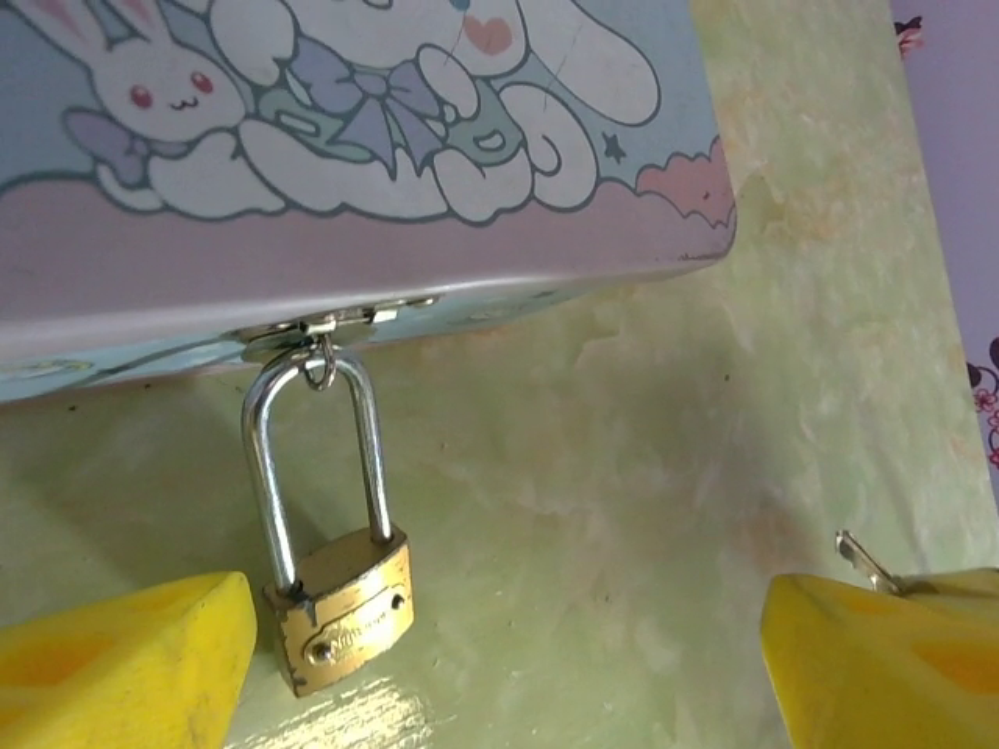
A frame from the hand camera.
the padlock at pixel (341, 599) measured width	1.0 in
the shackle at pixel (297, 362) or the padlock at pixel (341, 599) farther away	the padlock
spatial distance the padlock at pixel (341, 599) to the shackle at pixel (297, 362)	2.0 in
